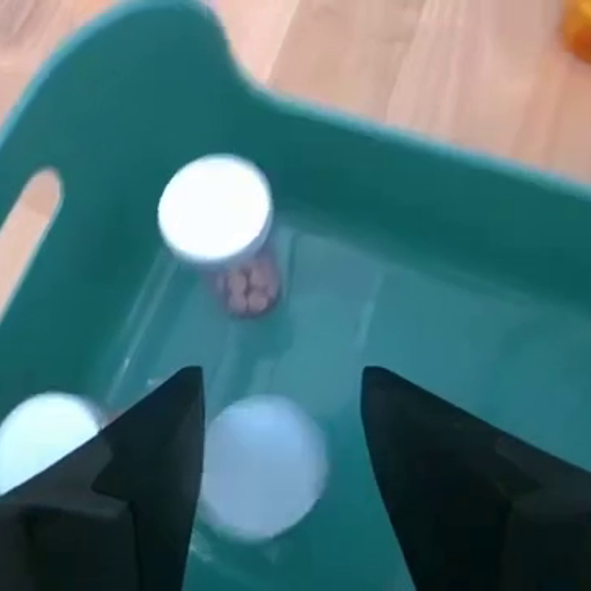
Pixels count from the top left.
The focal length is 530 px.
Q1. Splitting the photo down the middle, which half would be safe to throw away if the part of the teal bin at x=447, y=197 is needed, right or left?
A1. left

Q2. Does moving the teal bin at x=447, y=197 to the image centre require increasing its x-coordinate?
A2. no

